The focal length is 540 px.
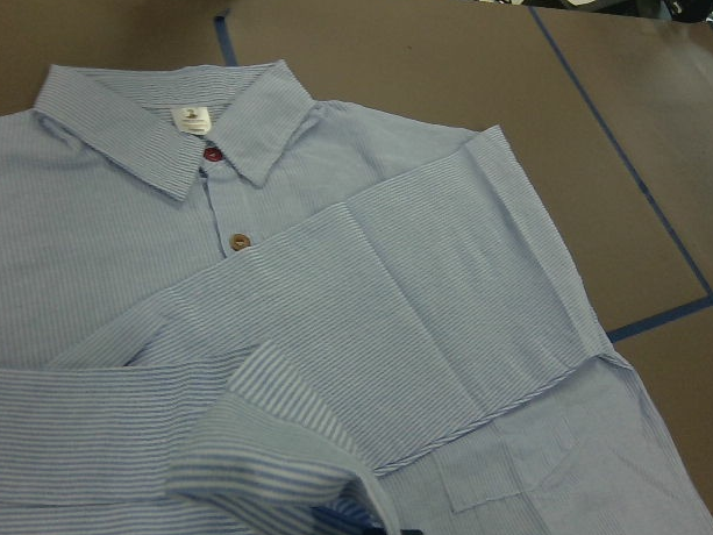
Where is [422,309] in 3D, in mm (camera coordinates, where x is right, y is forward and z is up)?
(46, 376, -30)

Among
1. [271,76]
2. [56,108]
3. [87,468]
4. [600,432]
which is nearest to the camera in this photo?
[87,468]

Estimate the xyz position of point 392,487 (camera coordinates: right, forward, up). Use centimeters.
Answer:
(2.0, 30.2, -12.4)

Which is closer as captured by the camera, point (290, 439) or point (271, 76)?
point (290, 439)

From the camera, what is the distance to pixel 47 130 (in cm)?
33.8

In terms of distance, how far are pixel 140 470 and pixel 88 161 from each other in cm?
19.2

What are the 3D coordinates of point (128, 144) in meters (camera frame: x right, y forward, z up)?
(-0.148, 0.352, 0.080)

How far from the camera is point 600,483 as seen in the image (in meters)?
0.363

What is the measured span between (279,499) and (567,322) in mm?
295

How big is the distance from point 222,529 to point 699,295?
47.2 cm

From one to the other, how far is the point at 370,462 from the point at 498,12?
536 millimetres

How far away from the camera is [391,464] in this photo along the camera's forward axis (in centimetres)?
30.7

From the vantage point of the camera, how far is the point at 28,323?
11.03 inches

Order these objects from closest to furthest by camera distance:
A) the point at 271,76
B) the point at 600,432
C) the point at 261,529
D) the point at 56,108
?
the point at 261,529, the point at 56,108, the point at 600,432, the point at 271,76

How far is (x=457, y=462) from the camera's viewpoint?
0.321 meters

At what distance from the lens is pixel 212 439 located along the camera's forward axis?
0.562 ft

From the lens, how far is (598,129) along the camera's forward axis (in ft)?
1.911

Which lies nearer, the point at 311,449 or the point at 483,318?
the point at 311,449

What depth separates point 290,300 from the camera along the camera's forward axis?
33.9 centimetres

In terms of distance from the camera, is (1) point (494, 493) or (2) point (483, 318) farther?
(2) point (483, 318)

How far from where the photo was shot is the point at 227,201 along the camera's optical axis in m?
0.362

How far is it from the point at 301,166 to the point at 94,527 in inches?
10.26

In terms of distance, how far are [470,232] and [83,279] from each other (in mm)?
279
